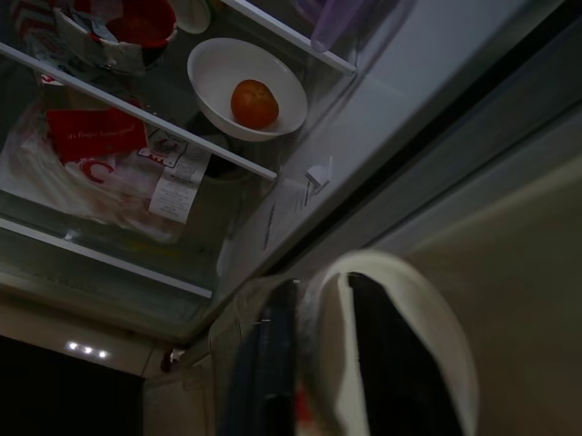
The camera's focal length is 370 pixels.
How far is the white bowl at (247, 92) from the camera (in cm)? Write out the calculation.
True size: about 16.1 cm
Opposite edges: (199, 44), (287, 132)
Apparent size = sqrt((287 - 199)^2 + (132 - 44)^2) = 124 px
Distance from the camera = focal length * true size / apparent size = 370 * 16.1 / 124 = 48.0 cm
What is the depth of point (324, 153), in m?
0.392
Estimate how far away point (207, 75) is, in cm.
49.1
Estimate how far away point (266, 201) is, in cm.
53.4
